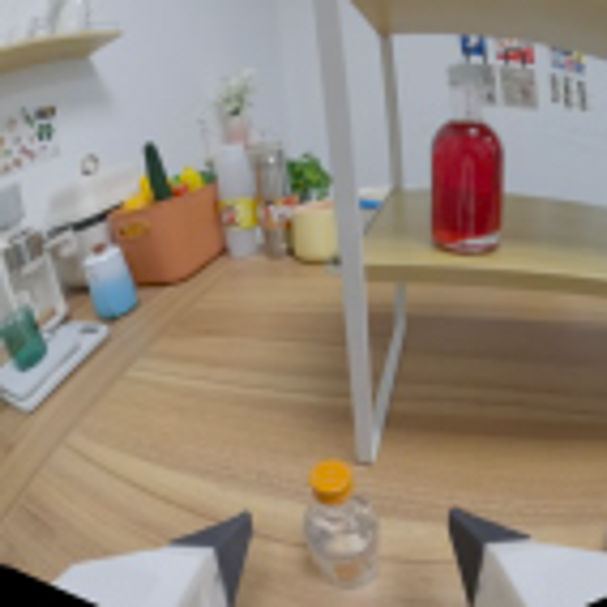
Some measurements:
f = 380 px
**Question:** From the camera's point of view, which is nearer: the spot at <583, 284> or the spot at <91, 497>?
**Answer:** spot at <583, 284>

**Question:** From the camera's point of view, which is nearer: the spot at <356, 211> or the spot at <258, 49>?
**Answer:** spot at <356, 211>

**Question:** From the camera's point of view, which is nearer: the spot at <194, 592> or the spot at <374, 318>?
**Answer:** spot at <194, 592>

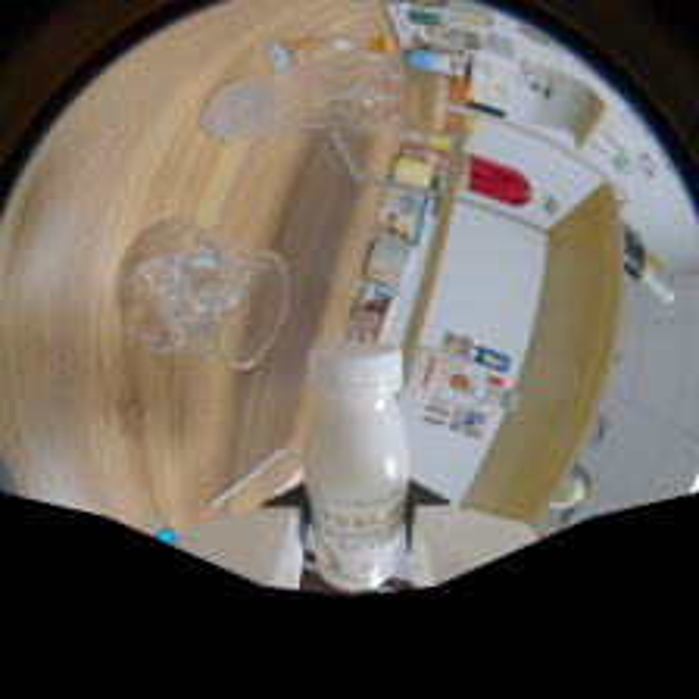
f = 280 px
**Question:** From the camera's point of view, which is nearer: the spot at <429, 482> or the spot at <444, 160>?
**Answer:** spot at <444, 160>

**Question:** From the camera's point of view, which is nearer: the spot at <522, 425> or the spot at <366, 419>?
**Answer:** spot at <366, 419>

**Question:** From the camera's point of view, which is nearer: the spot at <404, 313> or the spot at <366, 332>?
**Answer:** spot at <366, 332>

